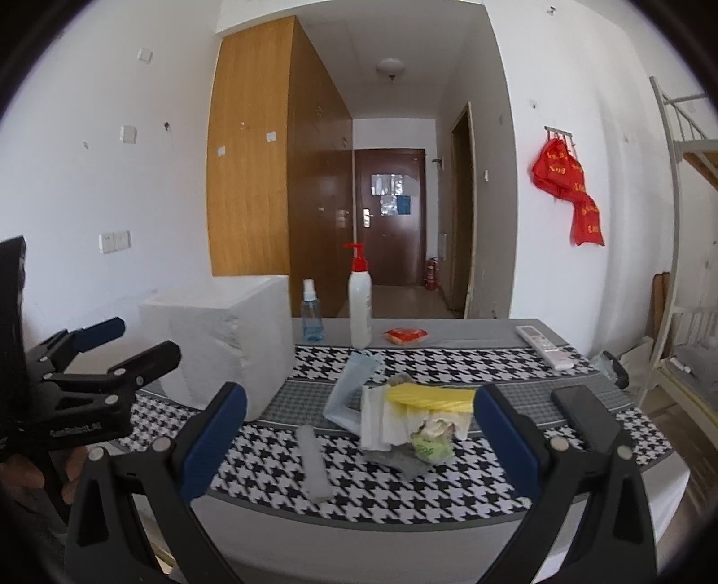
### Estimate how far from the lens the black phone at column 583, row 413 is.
26.6 centimetres

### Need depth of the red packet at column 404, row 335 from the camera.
53.9 centimetres

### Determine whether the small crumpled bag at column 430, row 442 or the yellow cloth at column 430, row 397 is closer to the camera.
The small crumpled bag

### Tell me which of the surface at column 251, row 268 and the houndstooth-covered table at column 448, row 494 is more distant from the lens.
The surface at column 251, row 268

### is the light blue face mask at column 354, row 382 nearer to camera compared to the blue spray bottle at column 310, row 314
Yes

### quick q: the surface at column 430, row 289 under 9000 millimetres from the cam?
Yes

